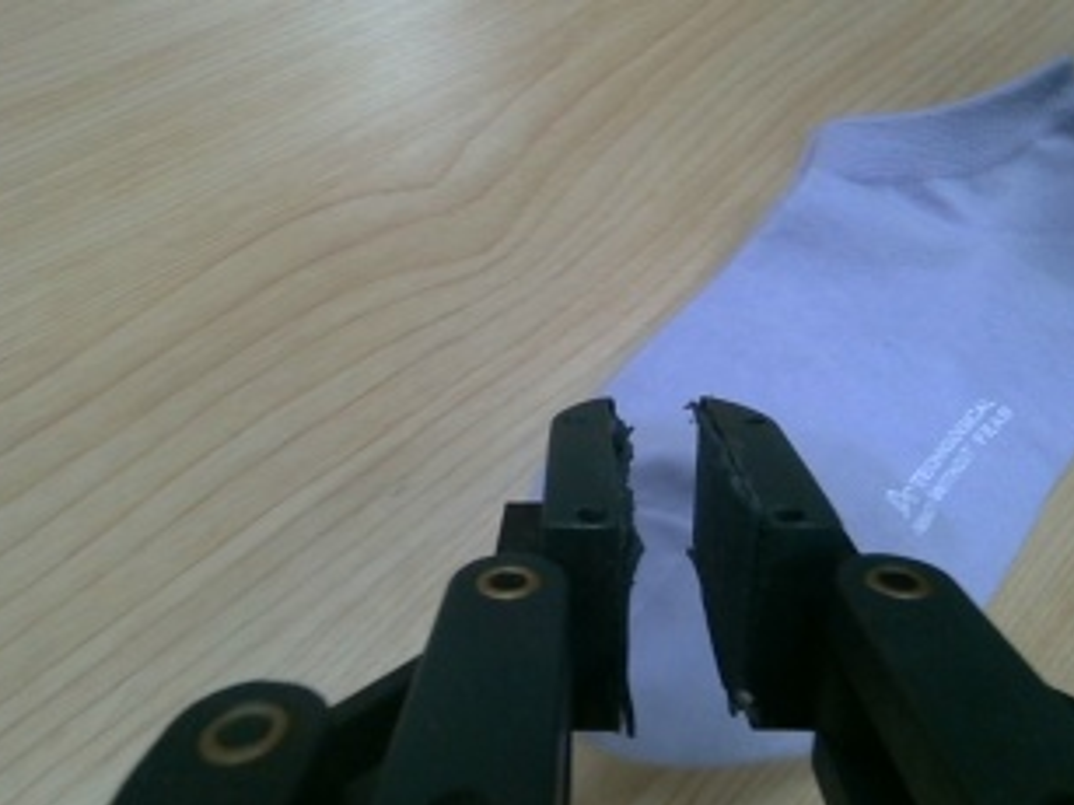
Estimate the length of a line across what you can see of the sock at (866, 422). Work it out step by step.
Actual span ≈ 8.3 cm
Edges: (709, 291), (1016, 546)
Span in the image = √((1016 - 709)² + (546 - 291)²) = 399 px
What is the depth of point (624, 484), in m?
0.088
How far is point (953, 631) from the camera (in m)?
0.064
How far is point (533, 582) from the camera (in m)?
0.071
